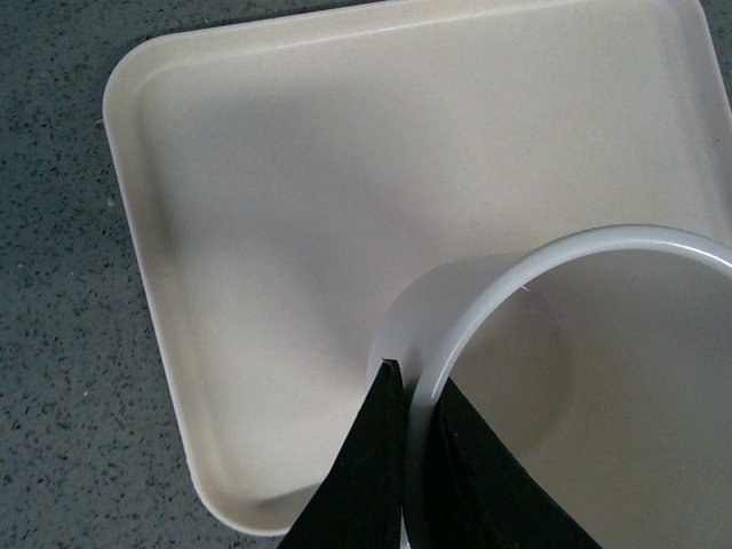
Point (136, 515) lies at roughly 0.180 m from the camera.
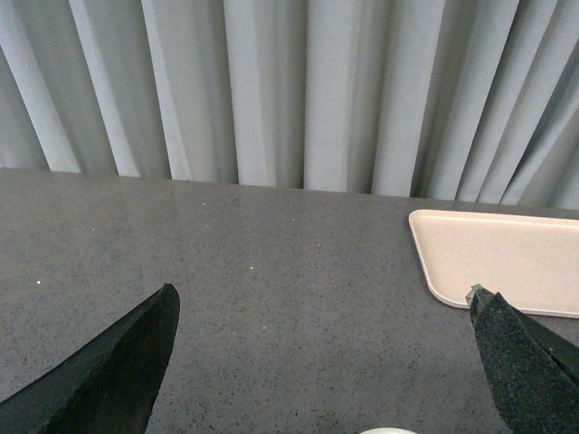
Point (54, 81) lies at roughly 0.649 m from the camera.
